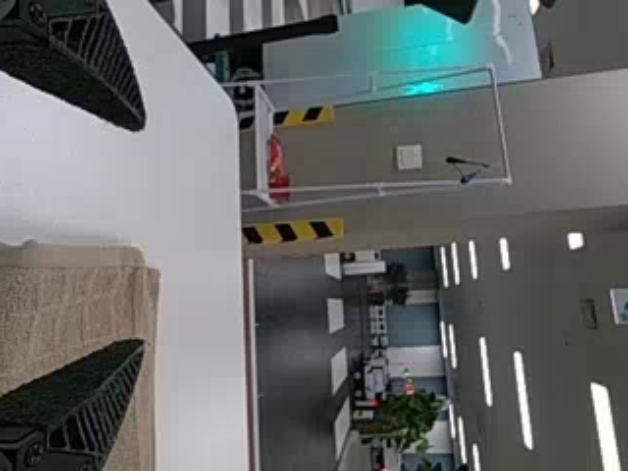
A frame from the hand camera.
Compared with point column 330, row 440, is point column 108, row 277 farther from the camera? Return a boolean.
false
What's the camera's distance to point column 407, row 405? [meters]
8.89 m
Depth reading at point column 523, row 67? [meters]
2.23 m
Tell me the distance from the viewpoint to point column 591, row 38. [meters]
3.44 m
